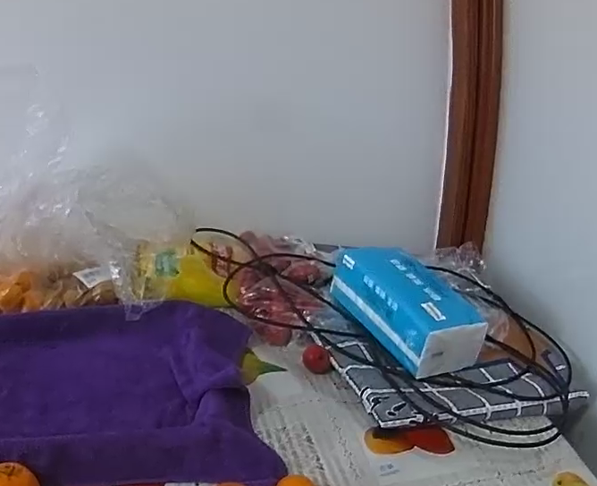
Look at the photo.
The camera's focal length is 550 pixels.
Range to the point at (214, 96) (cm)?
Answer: 66.8 centimeters
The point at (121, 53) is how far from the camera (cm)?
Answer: 61.6 centimeters
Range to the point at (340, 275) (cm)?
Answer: 58.4 centimeters
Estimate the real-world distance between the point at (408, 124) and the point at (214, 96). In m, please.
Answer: 0.266 meters
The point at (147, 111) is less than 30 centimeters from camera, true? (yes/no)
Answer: No
